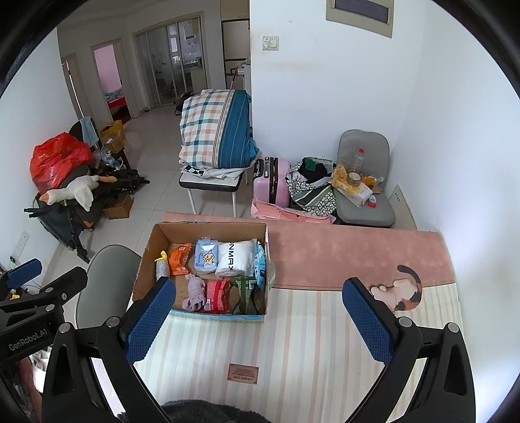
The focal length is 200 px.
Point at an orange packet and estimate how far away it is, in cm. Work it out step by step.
Pixel: (179, 254)
Edges: (178, 275), (180, 245)
Apparent span = √((180 − 178)² + (275 − 245)²) = 30 px
Actual span ≈ 9.2 cm
Distance from the camera = focal length × actual span / apparent span = 200 × 9.2 / 30 = 61.3 cm
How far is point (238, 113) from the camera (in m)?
1.228
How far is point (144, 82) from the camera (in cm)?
332.8
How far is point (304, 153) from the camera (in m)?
1.352
